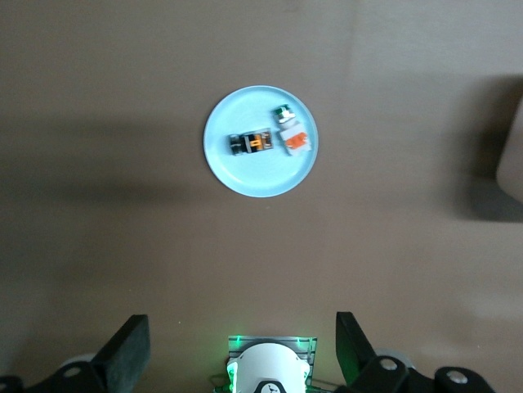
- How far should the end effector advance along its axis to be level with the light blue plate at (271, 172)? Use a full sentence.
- The approach-axis offset between the TCP and the light blue plate is 39.4 centimetres.
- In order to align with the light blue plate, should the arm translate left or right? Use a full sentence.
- Relative to the gripper, the light blue plate is on the right.
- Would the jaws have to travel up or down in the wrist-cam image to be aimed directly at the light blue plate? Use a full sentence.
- Pointing the TCP at the light blue plate means moving it in the image up.
